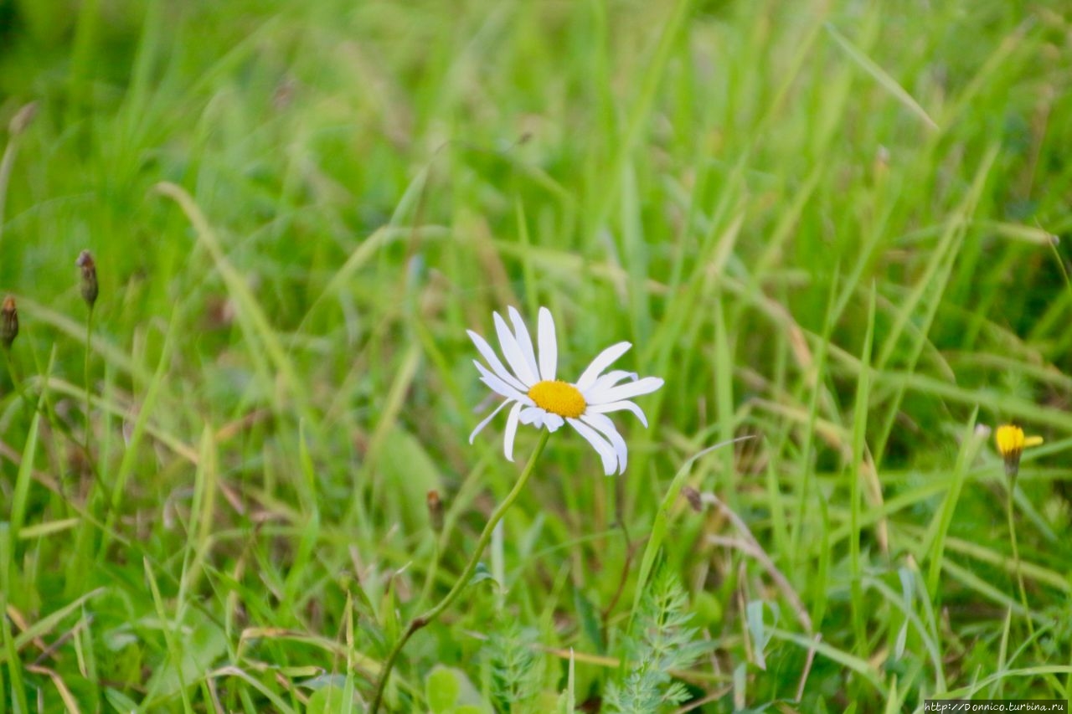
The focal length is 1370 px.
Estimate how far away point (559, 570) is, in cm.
38.1
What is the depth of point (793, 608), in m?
0.340
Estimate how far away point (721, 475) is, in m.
0.378
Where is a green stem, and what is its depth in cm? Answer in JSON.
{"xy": [1017, 558], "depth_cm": 30.7}
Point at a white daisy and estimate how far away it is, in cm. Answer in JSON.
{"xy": [558, 393], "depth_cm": 28.3}
